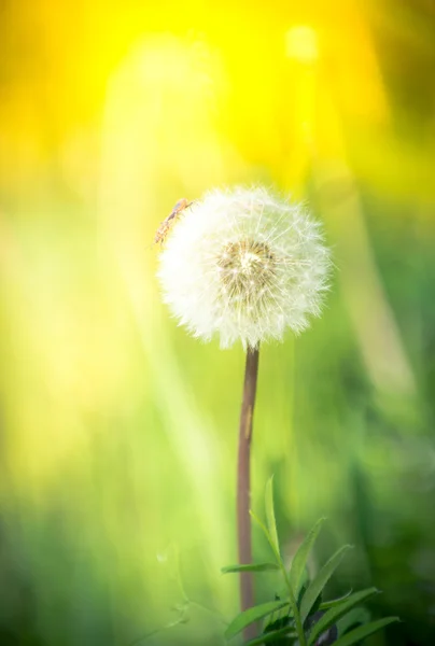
Operator: does the green leaf located at (321,581) exceed 17 cm in distance from the camera
Return a boolean.
Robot: true
Operator: Is it more than 10 cm from the camera to the brown stem located at (246,483)? Return a boolean.
Robot: true
Operator: Depth to the small insect, please.
Robot: The camera is 24.8 cm from the small insect.
Operator: Range to the dandelion seed?
Robot: Around 23.1 cm.
Operator: How far from the camera would you say point (173,450) is?
Robot: I'd estimate 25.0 cm.
Operator: how far apart the dandelion seed located at (244,267) and the brown stem located at (246,483)
Robot: It's about 6.0 cm.
Operator: What depth would a depth sensor at the camera report for point (12,88)?
Robot: It's about 25.0 cm away.
